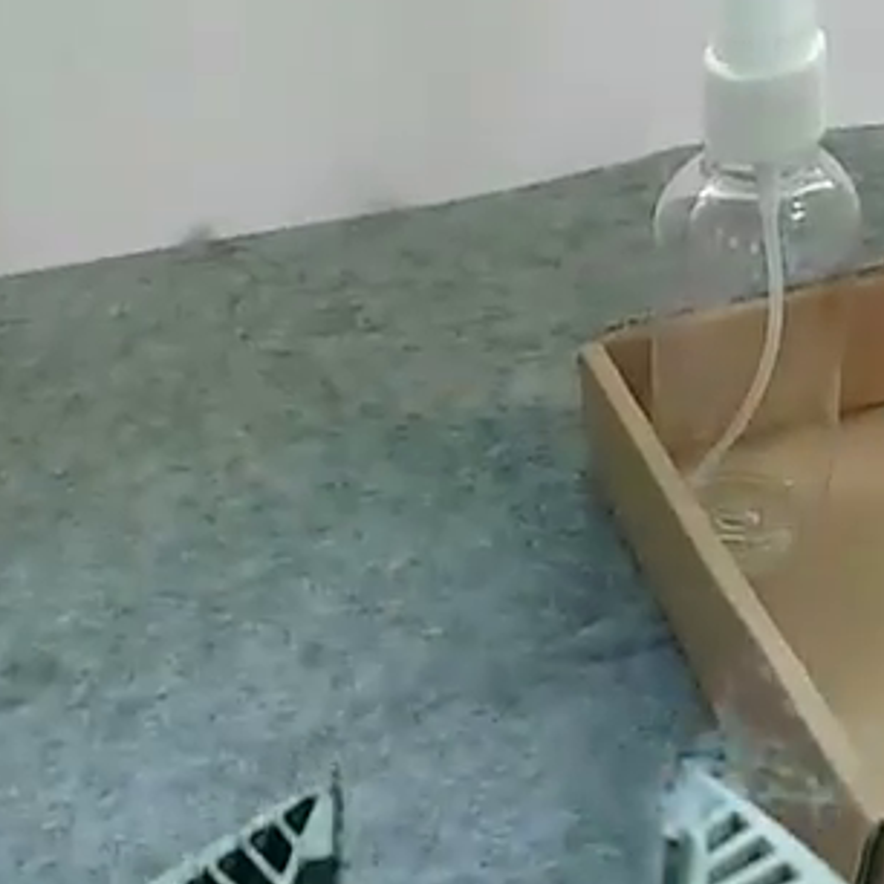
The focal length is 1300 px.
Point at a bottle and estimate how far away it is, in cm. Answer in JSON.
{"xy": [761, 215], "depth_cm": 25.5}
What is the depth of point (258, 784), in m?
0.286
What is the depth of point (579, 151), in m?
0.451
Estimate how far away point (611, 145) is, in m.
0.451
